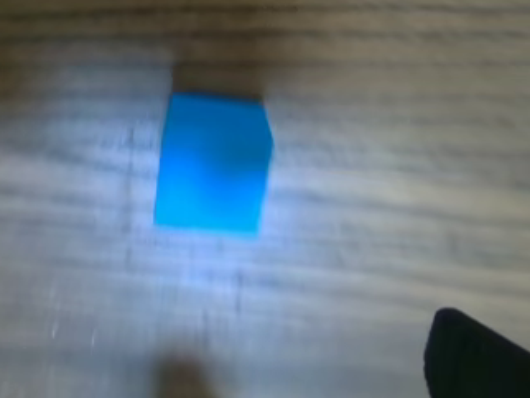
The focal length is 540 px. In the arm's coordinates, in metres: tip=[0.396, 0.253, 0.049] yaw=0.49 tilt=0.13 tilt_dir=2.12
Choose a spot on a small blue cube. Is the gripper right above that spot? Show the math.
Small blue cube: at (216, 158)
Spot straight below the gripper: (201, 230)
Offset right in the picture ~ 0.003 m
Offset up in the picture ~ 0.019 m
Picture right, in the arm's axes = (cos(yaw), sin(yaw)) = (cos(0.49), sin(0.49)) = (0.882, 0.471)
Picture up, in the arm's axes = (-sin(yaw), cos(yaw)) = (-0.471, 0.882)
Move = offset right * picture right + offset up * picture up = 0.003 * (0.882, 0.471) + 0.019 * (-0.471, 0.882) = (-0.006, 0.018) m
Goal = tip + move = (0.396, 0.253) + (-0.006, 0.018) = (0.390, 0.271) m
Length of the move = sqrt((-0.006)**2 + 0.018**2) = 0.019 m
Lined up (within 0.02 m)? 0.019 < 0.02, so yes
